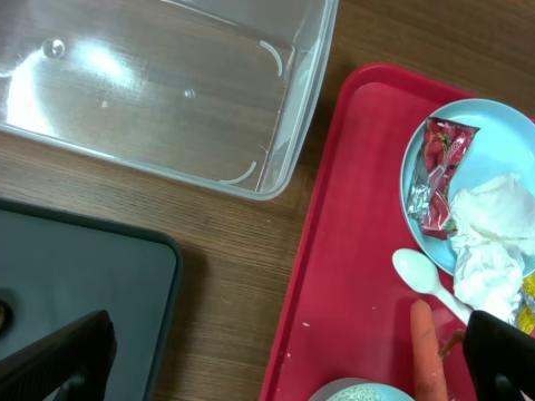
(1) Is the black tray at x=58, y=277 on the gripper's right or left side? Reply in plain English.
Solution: Relative to the end effector, the black tray at x=58, y=277 falls on the left.
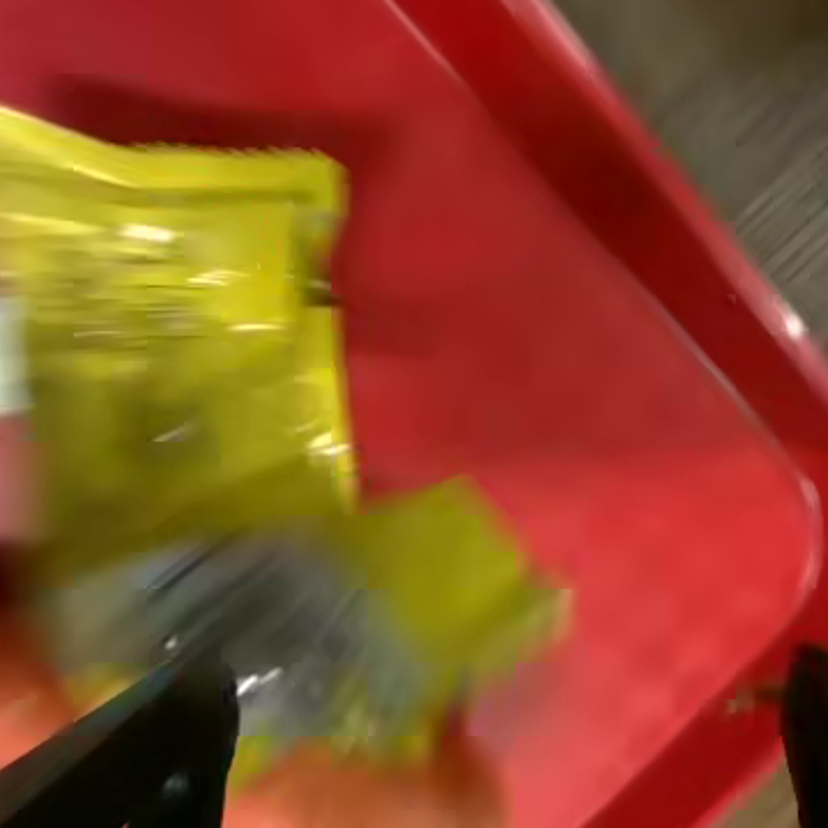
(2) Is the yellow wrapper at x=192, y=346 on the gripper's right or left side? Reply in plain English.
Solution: Relative to the end effector, the yellow wrapper at x=192, y=346 falls on the left.
